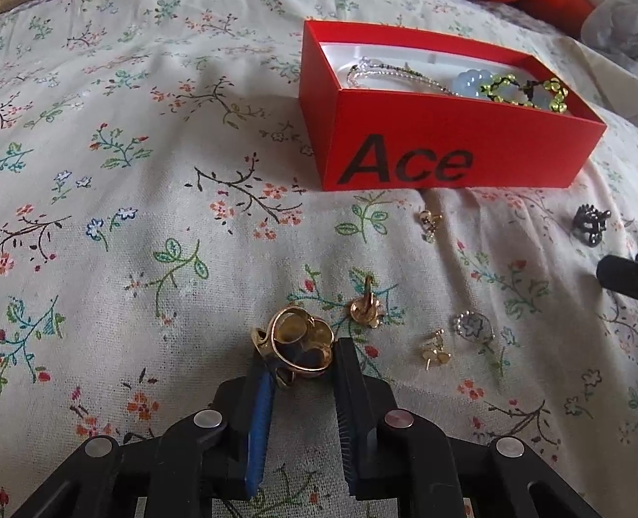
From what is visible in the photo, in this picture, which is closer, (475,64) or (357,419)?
(357,419)

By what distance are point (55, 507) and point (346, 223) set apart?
15.0cm

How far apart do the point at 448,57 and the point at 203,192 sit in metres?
0.18

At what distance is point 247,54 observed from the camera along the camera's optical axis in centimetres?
26.2

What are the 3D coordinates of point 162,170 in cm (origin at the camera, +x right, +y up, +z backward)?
(-7.6, 4.3, -16.0)

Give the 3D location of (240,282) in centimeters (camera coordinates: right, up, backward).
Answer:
(-3.0, -0.9, -13.5)

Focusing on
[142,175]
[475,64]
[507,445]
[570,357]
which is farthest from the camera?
[475,64]

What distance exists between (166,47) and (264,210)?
23.3cm

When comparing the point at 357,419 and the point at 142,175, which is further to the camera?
the point at 142,175

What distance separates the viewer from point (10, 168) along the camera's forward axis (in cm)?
14.6

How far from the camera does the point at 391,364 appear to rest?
0.12 metres

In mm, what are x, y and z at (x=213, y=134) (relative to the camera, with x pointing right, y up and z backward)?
(-57, 68, -182)

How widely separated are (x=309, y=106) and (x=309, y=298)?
11.4 cm

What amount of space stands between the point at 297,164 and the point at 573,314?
16.0 cm

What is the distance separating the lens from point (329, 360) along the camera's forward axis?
11.2cm

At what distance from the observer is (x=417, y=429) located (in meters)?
0.07

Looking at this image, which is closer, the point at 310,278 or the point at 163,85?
the point at 310,278

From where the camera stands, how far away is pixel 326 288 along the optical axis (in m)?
0.14

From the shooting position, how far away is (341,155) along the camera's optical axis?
15.9 centimetres

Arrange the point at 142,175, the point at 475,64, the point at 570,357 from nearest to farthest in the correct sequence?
the point at 570,357 → the point at 142,175 → the point at 475,64

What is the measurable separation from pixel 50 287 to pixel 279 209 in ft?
0.35

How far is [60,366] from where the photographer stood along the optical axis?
9.7 centimetres

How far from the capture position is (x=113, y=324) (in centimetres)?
11.3
